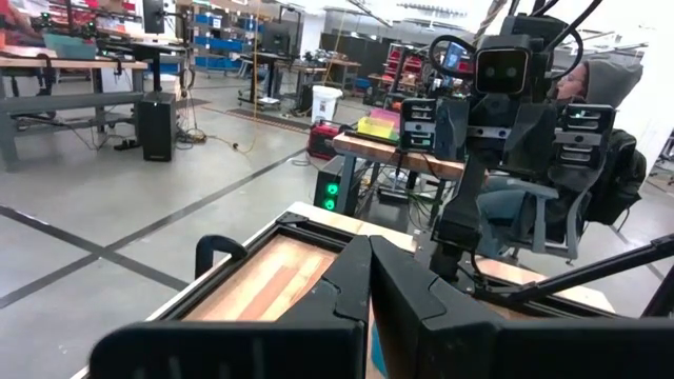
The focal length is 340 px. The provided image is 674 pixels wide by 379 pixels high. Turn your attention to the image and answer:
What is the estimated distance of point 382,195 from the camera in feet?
9.27

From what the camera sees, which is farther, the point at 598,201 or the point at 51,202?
the point at 51,202

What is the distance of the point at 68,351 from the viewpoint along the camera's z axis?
1.36 m

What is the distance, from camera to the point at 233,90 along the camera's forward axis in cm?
626.5

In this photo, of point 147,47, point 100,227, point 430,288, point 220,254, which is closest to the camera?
point 430,288

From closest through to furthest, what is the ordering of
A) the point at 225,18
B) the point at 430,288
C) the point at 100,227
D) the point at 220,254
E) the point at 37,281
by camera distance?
the point at 430,288 → the point at 220,254 → the point at 37,281 → the point at 100,227 → the point at 225,18

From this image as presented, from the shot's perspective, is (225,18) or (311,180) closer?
(311,180)

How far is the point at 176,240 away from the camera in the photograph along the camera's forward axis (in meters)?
2.21

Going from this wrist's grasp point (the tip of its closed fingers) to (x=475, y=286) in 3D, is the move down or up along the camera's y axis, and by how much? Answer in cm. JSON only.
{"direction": "down", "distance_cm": 16.8}

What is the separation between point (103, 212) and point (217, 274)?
2278 mm

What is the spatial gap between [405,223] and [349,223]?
1.85 meters

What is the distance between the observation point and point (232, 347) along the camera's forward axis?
35 mm

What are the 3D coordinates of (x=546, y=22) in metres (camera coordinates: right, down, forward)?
(0.210, -0.172, 0.342)

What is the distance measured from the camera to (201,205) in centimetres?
269.1

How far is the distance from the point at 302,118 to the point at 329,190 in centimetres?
369.4

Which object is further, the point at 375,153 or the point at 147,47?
the point at 147,47

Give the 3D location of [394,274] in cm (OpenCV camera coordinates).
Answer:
(1.3, 1.9, 7.7)

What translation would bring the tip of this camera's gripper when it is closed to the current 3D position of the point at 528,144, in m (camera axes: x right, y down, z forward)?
(0.156, -0.061, 0.188)

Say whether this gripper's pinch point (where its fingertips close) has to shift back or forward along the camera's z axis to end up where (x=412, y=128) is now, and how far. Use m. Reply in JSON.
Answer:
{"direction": "forward", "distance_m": 0.253}

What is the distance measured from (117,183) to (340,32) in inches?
152.35

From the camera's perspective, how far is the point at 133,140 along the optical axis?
141.06 inches

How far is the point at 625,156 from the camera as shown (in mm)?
1606

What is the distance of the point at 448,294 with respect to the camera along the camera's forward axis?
2.64 inches

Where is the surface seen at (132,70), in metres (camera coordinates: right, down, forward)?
(-2.170, -1.281, 3.542)

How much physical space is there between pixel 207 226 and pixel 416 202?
5.302ft

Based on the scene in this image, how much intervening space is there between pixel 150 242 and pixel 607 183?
257.5 centimetres

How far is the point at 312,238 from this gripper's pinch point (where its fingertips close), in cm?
66.3
